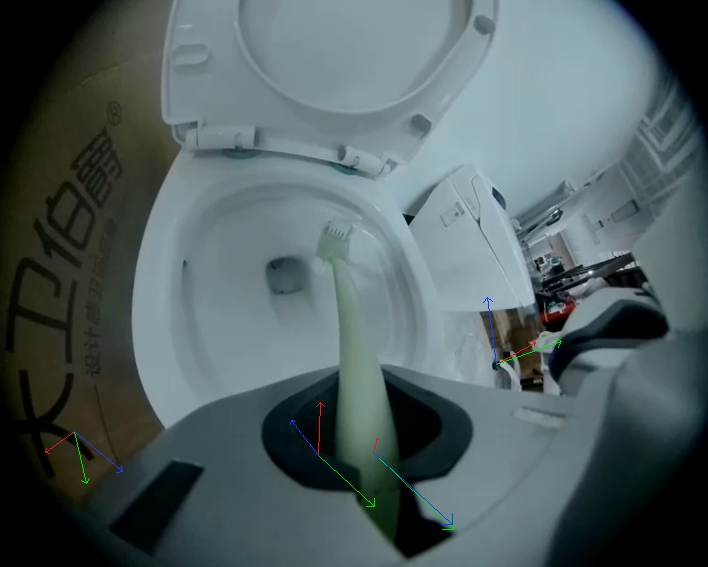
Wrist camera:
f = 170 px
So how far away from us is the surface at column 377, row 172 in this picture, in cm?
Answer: Somewhere near 26.4 cm.
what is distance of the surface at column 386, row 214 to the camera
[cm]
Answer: That's 26.7 cm.
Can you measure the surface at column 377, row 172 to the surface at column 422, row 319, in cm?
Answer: I get 25.5 cm.
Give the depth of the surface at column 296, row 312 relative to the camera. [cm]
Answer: Its depth is about 32.5 cm.
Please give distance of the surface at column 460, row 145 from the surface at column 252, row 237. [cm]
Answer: The distance is about 79.0 cm.
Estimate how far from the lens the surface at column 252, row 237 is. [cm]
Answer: The camera is 25.6 cm from the surface at column 252, row 237.
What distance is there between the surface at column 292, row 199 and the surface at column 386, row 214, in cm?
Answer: It comes to 16.1 cm.
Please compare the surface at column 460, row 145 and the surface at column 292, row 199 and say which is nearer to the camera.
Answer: The surface at column 292, row 199 is the nearer one.
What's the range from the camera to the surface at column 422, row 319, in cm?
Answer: The depth is 22.1 cm.
